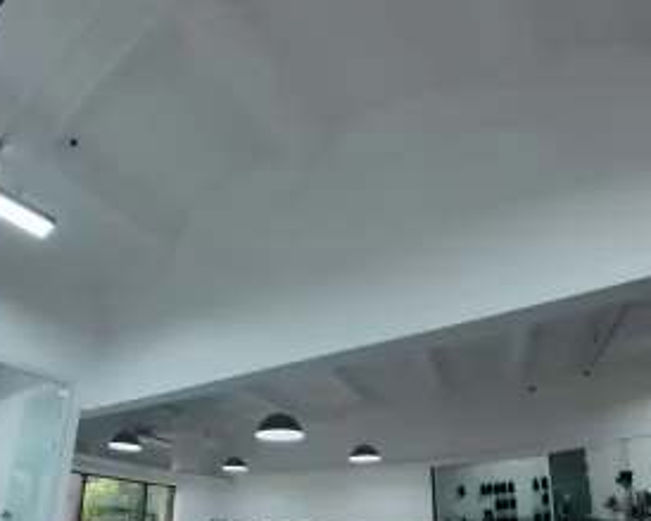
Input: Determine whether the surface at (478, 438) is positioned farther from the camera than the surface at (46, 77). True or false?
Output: true
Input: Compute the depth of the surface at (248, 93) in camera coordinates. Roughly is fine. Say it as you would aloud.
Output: two hundred fifty centimetres
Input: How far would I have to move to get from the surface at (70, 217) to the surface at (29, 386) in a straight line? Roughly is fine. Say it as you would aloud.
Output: one hundred sixty-four centimetres
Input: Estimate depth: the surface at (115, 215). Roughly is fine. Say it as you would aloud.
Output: two hundred eighty-three centimetres
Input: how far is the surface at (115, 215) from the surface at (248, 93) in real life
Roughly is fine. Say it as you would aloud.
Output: one hundred fifty-one centimetres
